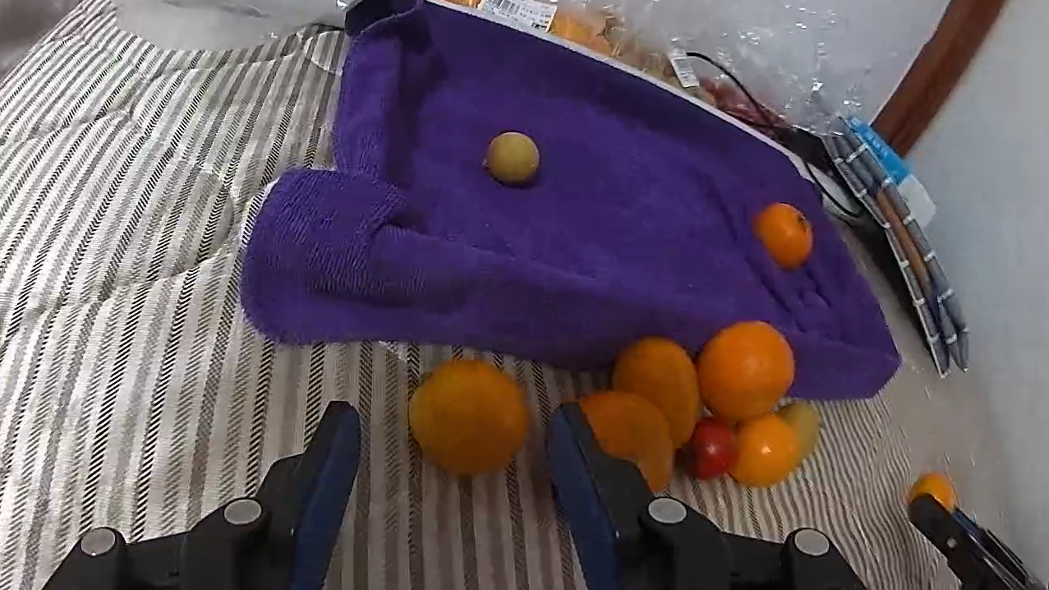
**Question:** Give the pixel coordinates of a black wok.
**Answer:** no black wok visible

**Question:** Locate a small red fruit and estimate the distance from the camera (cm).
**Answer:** (711, 448), 16.4 cm

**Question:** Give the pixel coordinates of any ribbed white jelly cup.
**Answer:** no ribbed white jelly cup in this image

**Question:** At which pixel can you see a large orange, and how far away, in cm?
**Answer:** (469, 415), 13.3 cm

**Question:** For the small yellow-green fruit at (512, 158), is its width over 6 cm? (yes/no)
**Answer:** no

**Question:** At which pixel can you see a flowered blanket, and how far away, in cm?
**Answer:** flowered blanket not found

